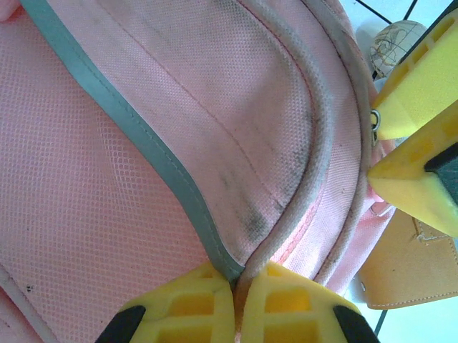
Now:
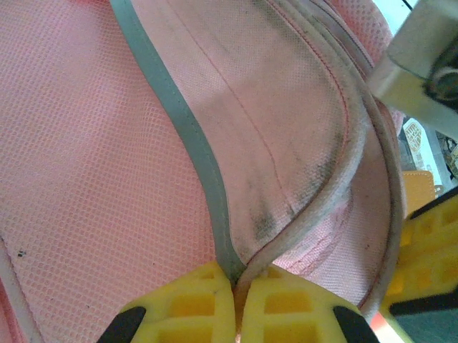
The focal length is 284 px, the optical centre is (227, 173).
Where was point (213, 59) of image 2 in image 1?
[148, 103]
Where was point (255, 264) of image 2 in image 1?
moved
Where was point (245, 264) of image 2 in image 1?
moved
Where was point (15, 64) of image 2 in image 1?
out of view
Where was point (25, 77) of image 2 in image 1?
out of view
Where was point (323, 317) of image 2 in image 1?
on the gripper
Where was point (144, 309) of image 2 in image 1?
on the gripper
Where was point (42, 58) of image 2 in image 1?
out of view
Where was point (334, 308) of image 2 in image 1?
on the gripper
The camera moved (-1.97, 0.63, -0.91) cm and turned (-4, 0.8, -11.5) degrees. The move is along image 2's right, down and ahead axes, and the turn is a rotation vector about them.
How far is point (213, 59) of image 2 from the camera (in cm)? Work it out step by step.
In image 1: (148, 103)
Lens distortion: small
Corrected for the turn = (148, 103) rotated by (4, -0.8, 11.5) degrees = (160, 66)
Disparity in x = 160 - 213 = -53 px
Pixels from centre = 160 - 227 = -67 px
Depth = (focal length × move right - pixels from centre × move ahead) / disparity = (284 × (-1.97) - (-67) × (-0.91)) / (-53) = (-559.48 - 60.97) / (-53) = -620.45 / (-53) = 11.7 cm
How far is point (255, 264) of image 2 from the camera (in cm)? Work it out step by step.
In image 1: it moved, so can't triangulate
Depth ≈ 8.3 cm
